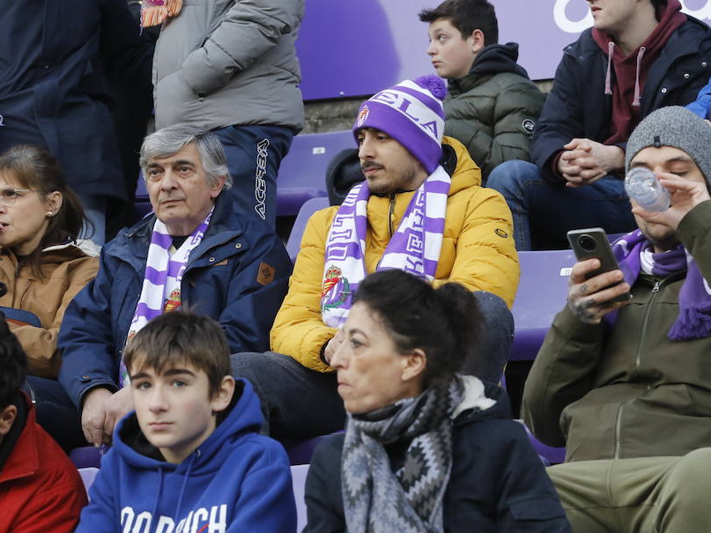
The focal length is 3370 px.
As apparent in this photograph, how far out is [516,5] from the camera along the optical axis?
12655mm

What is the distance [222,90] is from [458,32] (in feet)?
4.17

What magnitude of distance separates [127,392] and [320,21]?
17.0 ft

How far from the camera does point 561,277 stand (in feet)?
31.3

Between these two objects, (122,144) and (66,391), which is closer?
(66,391)

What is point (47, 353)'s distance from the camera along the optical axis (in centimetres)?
889

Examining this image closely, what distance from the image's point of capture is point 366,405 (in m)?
5.96

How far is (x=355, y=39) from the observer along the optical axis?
13054mm

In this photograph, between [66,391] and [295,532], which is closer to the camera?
[295,532]

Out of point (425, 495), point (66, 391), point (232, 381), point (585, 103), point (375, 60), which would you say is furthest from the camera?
point (375, 60)

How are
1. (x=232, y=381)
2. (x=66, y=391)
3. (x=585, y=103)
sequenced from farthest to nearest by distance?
(x=585, y=103) > (x=66, y=391) > (x=232, y=381)

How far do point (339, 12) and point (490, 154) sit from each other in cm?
227

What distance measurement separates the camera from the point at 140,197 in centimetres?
1255

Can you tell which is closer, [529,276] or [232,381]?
[232,381]

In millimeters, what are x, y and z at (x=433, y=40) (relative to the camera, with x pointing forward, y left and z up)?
(11658, -271, 781)

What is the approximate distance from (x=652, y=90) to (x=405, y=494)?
5.05 meters

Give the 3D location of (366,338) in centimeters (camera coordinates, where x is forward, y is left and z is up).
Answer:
(602, -2, -13)

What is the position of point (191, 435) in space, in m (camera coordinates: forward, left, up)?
(6.72, 0.33, -0.34)

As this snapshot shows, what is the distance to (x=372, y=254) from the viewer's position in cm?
863

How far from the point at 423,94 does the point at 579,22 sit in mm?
3705

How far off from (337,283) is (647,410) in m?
1.75

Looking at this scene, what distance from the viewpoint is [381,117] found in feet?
28.3

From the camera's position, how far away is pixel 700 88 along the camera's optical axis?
10813mm
